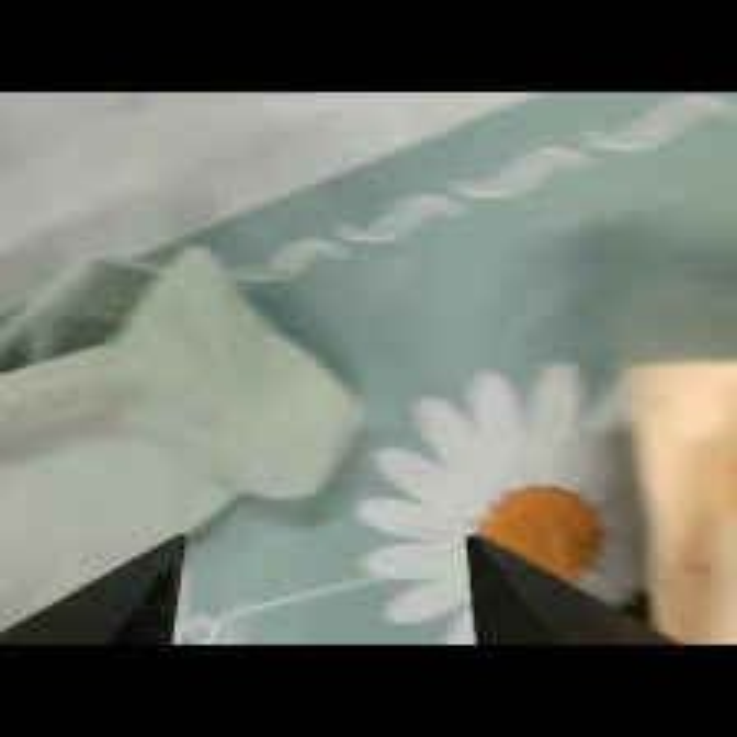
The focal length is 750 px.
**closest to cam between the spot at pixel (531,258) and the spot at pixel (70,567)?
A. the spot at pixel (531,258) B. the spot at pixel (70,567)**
A

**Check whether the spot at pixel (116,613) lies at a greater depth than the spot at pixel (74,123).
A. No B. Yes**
A

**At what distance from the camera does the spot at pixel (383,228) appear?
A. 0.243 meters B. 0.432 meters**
A

